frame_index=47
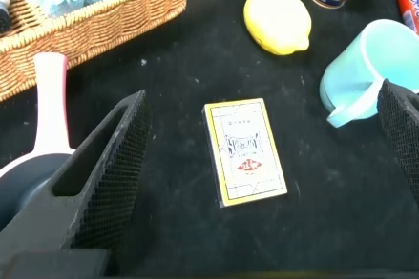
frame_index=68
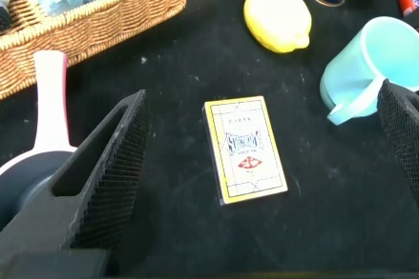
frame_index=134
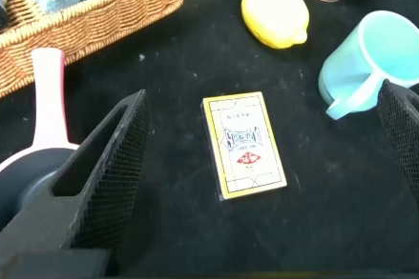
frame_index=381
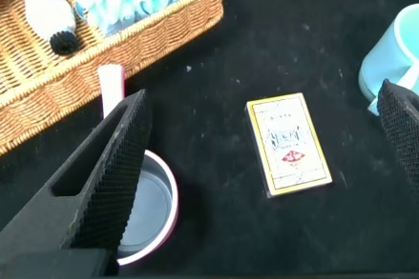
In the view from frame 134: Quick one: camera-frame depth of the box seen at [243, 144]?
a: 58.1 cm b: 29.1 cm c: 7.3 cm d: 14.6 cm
b: 29.1 cm
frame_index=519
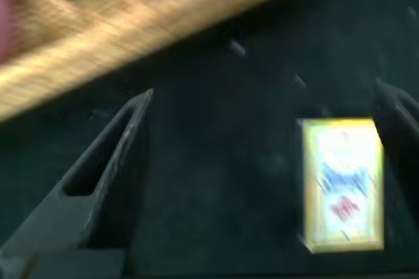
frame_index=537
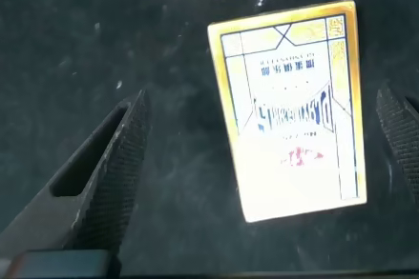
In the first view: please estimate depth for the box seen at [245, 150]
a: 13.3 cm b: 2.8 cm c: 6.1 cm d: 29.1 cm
d: 29.1 cm
